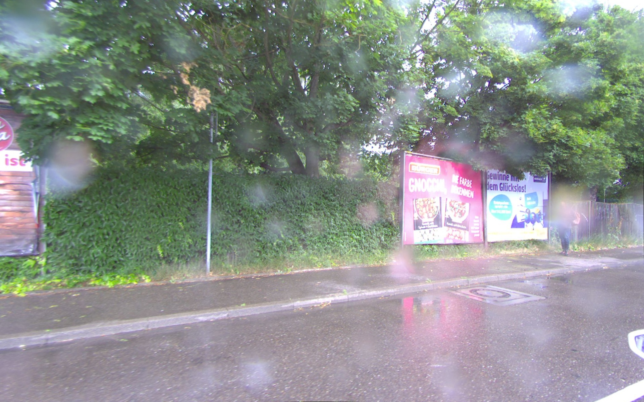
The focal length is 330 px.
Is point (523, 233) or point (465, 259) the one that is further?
point (523, 233)

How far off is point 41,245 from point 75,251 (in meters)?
0.51

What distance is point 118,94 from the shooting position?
160 inches

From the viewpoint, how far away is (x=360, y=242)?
9.03 m

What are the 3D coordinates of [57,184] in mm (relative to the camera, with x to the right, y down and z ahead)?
(-4832, -324, 5982)

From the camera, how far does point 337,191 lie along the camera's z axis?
898cm

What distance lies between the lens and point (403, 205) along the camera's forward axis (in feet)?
32.1

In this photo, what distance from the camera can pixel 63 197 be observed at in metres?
6.04

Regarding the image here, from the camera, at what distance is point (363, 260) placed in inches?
336

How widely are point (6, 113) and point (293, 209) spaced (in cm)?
557

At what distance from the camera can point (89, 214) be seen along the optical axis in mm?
6147

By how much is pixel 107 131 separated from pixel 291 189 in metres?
4.46

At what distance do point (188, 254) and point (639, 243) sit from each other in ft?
64.1

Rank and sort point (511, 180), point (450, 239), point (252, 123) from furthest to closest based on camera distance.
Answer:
point (511, 180) > point (450, 239) > point (252, 123)

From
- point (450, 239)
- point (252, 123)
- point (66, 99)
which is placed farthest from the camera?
point (450, 239)

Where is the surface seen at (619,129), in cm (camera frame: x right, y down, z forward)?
(1119, -271, 1255)

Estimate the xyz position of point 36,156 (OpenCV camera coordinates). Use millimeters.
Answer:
(-4487, -699, 5135)

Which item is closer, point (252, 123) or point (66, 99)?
point (66, 99)

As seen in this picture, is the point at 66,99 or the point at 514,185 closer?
the point at 66,99

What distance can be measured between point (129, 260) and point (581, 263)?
11.6 meters

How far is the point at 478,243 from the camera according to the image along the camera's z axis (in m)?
11.4

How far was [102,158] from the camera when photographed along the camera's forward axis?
8.97 meters

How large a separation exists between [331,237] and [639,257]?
10.7 m
